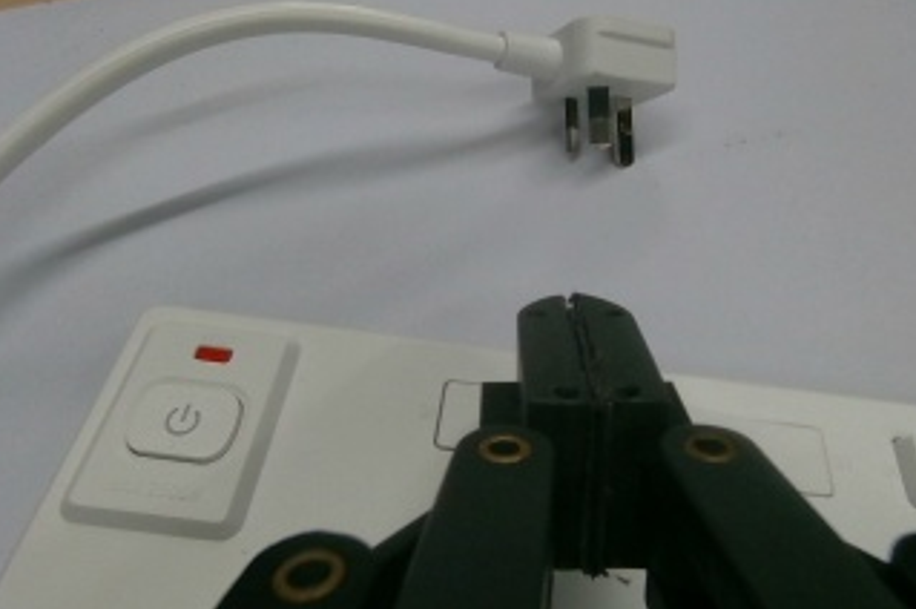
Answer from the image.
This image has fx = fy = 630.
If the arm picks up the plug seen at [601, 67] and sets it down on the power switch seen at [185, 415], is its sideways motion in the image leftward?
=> yes
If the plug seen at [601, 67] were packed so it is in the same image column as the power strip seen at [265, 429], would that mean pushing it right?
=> no
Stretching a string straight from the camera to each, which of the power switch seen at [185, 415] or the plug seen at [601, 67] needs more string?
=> the plug
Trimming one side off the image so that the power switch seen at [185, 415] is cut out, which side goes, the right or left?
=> left
